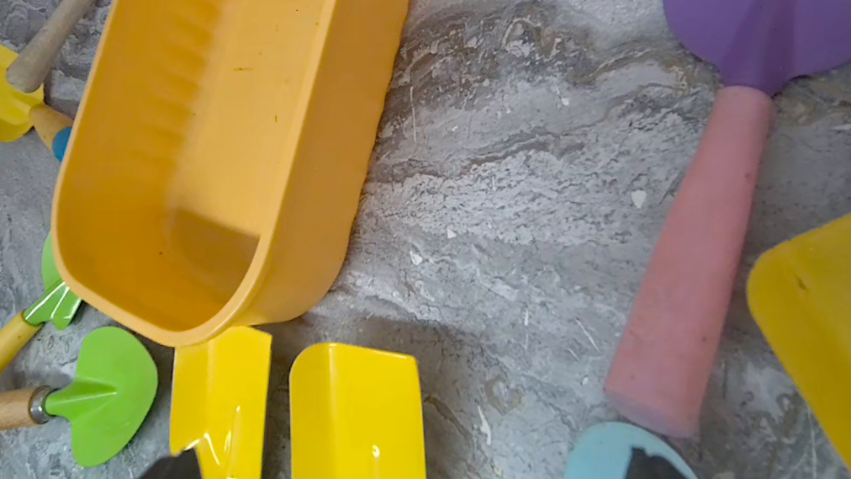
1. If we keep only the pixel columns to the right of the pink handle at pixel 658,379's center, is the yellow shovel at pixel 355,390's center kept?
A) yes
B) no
B) no
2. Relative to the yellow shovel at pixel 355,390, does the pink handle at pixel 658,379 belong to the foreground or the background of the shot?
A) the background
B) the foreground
B) the foreground
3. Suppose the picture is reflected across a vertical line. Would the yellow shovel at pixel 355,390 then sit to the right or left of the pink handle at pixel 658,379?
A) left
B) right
B) right
